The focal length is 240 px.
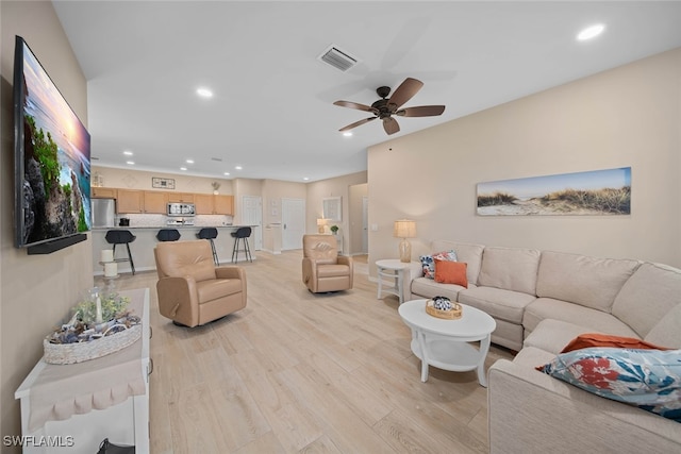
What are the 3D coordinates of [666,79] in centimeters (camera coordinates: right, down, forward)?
(279, -126, 201)

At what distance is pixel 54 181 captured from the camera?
1.25 meters

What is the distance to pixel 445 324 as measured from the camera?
1.81 m

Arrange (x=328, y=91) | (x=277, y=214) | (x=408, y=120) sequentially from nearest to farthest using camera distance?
(x=328, y=91) → (x=408, y=120) → (x=277, y=214)

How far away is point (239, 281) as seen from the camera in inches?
119

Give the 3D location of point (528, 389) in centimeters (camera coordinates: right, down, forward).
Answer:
(77, 66, 96)

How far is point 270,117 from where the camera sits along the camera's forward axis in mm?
3283

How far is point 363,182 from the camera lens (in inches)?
276

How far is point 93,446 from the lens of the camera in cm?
107

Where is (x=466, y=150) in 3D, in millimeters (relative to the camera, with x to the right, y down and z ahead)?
(1755, -1066, 3281)

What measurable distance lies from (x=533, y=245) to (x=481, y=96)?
6.02ft

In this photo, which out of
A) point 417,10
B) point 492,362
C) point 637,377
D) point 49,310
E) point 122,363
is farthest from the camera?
point 492,362

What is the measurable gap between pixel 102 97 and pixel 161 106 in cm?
55

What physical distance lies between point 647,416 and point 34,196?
252 centimetres

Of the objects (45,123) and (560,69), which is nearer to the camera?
(45,123)

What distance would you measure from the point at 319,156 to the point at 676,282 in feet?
16.6

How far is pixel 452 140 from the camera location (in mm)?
3428

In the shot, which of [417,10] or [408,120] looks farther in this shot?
[408,120]

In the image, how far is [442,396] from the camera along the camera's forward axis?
5.56 feet

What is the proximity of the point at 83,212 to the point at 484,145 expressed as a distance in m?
4.17

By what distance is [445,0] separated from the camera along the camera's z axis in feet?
4.97

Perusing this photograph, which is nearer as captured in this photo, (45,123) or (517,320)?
(45,123)

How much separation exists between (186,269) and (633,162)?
480cm
